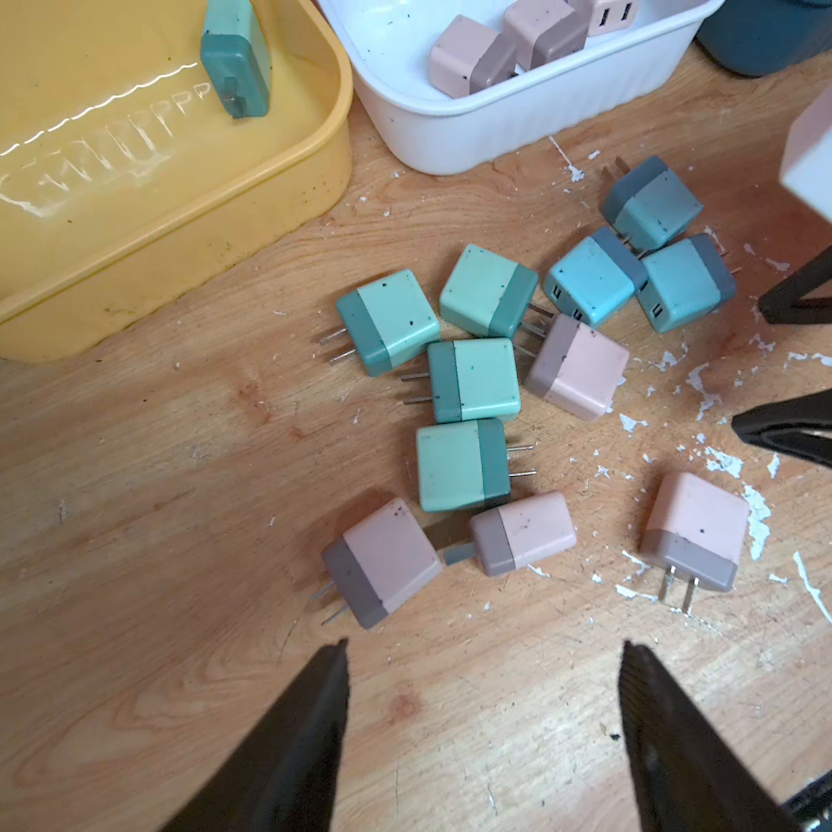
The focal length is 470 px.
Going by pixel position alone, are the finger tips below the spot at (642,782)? no
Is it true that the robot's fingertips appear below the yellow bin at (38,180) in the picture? yes
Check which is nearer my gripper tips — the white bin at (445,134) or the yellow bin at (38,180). the white bin
